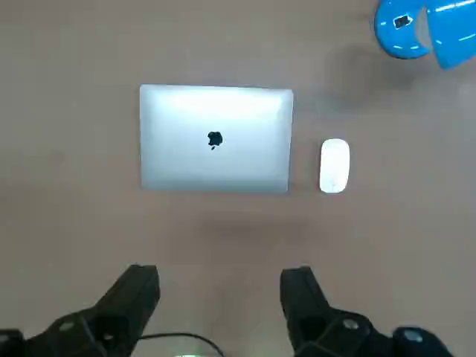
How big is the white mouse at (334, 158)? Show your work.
Physical size ≈ 11.3 cm
Endpoints: (334, 138), (334, 193)
Size in pixels = 193 − 138 = 55 px
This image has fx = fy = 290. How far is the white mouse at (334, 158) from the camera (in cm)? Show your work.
Distance = focal length × physical size ÷ size in pixels = 290 × 11.3 ÷ 55 = 59.6 cm
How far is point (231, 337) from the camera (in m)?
0.675
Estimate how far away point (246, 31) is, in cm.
55.4
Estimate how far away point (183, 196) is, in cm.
61.3
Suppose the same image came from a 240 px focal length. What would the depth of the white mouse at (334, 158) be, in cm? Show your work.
Distance = focal length × physical size ÷ size in pixels = 240 × 11.3 ÷ 55 = 49.3 cm
